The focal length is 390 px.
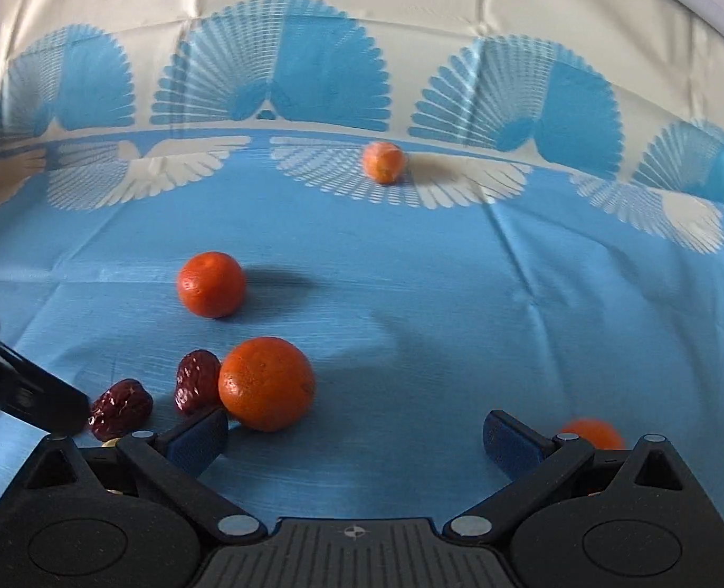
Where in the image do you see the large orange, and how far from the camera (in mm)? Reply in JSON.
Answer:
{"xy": [266, 383], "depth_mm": 130}

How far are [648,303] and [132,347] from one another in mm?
301

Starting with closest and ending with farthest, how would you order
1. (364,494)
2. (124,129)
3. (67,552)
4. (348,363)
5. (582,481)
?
(67,552) < (582,481) < (364,494) < (348,363) < (124,129)

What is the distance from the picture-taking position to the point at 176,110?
380 mm

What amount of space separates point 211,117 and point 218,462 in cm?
38.2

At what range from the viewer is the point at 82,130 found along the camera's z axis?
1.229 ft

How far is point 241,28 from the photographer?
342 mm

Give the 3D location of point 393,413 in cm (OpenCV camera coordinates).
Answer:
(1.2, 4.6, 14.9)

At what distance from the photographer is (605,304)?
0.204m

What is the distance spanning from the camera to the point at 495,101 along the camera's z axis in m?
0.376

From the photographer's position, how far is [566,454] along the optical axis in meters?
0.078

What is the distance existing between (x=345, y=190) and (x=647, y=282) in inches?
9.47

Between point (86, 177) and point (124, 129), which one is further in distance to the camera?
point (124, 129)

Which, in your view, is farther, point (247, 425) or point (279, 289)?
point (279, 289)

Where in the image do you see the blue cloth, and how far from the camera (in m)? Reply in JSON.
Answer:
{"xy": [465, 292], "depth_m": 0.210}

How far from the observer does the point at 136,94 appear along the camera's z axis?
366 mm

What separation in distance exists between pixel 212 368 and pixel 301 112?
1.083 ft

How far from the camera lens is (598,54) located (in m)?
0.335

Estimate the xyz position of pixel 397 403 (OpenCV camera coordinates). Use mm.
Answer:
(14, 43, 152)
